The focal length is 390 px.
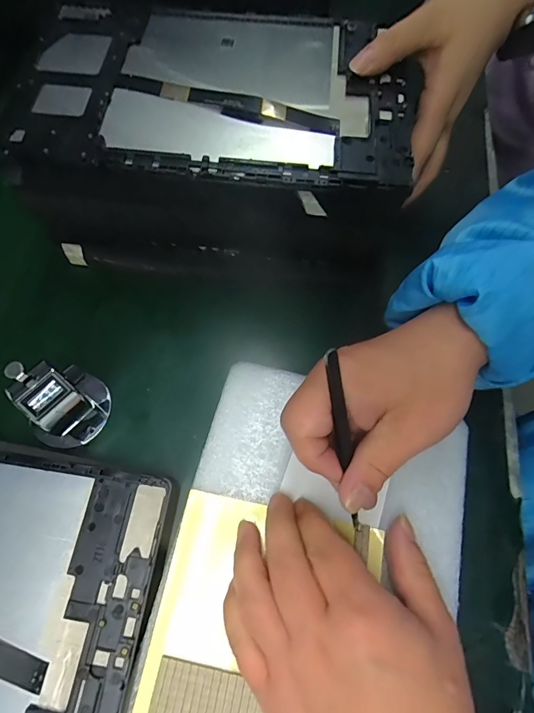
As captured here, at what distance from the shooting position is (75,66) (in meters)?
0.25

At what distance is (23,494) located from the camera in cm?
22.4

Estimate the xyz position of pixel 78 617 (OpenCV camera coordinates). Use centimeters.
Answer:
(-9.9, 13.6, 19.6)

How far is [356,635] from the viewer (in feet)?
0.54

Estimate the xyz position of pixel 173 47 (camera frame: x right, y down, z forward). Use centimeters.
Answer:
(-6.2, -20.2, 26.1)

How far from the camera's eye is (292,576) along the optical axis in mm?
189

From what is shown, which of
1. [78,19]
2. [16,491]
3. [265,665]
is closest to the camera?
[265,665]

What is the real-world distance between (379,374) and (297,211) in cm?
11.3

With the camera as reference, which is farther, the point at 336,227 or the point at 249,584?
the point at 336,227

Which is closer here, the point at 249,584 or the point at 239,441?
the point at 249,584

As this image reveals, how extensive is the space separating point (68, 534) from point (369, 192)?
0.843 feet

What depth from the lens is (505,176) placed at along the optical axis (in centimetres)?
52.4

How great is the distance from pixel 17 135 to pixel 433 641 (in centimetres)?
34.2

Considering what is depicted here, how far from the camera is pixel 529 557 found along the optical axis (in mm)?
252

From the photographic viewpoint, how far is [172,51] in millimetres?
260

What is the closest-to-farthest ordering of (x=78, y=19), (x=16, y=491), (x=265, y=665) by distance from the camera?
(x=265, y=665), (x=16, y=491), (x=78, y=19)

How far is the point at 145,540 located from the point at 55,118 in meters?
0.25

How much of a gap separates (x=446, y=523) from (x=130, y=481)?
19.3 cm

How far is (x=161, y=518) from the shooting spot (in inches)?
8.67

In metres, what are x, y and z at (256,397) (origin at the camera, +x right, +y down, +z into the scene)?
(-0.008, 0.029, 0.267)

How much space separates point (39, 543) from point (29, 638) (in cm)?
4.5

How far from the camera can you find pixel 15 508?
0.22m

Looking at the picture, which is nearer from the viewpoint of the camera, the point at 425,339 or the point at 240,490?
the point at 425,339
